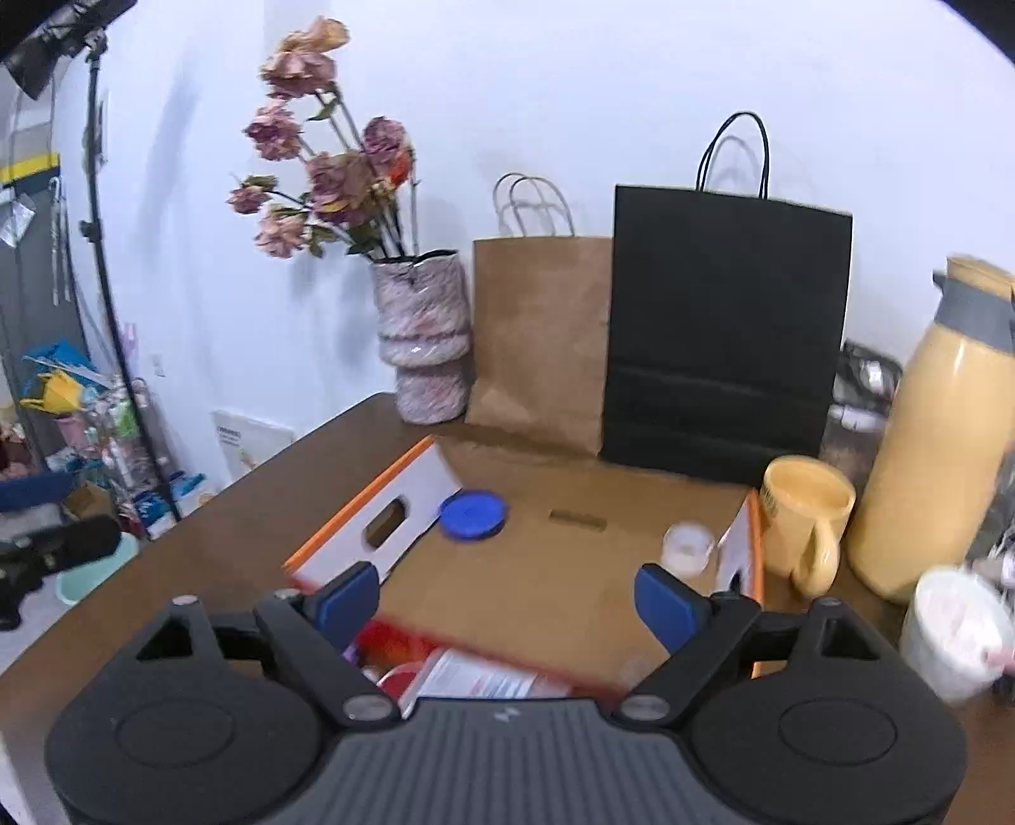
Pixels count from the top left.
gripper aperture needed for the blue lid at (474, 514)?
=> 6.8 cm
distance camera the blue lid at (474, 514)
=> 46.6 cm
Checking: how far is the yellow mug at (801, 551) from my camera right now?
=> 35.2 cm
